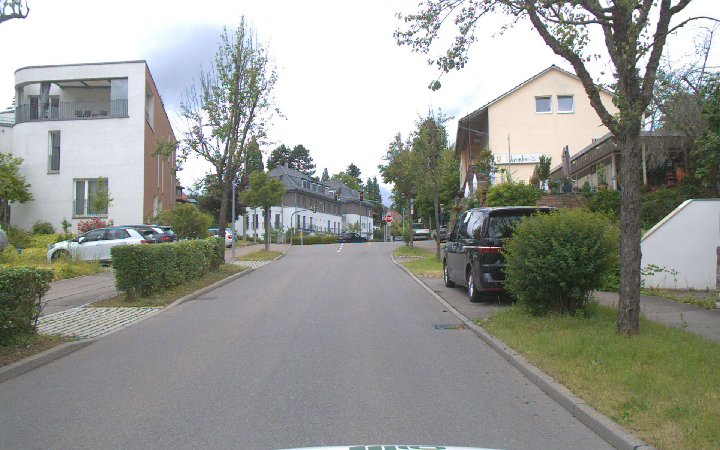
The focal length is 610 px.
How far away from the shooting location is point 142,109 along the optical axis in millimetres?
37625

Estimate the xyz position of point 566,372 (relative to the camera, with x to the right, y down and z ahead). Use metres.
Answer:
(1.96, 1.41, 5.93)

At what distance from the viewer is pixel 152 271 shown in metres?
13.6

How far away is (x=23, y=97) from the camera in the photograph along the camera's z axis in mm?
40392

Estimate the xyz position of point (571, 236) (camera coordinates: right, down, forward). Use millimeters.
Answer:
(2978, 215, 8774)

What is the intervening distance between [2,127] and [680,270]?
44419 millimetres

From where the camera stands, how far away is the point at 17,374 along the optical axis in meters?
6.58

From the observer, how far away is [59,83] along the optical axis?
38.3m

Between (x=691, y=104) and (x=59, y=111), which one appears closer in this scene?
(x=691, y=104)

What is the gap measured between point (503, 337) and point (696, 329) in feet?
8.41

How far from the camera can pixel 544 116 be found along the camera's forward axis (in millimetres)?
40144

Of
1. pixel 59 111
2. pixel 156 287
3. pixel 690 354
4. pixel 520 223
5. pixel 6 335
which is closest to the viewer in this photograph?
pixel 690 354

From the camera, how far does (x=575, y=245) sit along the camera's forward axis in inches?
339

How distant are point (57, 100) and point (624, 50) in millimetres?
42895

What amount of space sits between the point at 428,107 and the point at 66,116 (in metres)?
29.9

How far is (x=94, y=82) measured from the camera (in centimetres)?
3841

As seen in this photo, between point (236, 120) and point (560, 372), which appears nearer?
point (560, 372)

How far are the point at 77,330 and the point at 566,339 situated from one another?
24.2ft

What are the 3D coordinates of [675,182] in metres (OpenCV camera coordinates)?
(13.31, -1.61, 26.01)

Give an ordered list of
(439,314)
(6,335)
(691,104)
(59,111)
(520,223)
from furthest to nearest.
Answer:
(59,111)
(691,104)
(439,314)
(520,223)
(6,335)

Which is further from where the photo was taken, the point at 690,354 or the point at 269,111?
the point at 269,111

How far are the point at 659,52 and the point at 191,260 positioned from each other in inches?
503

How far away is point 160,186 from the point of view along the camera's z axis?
46.0 m
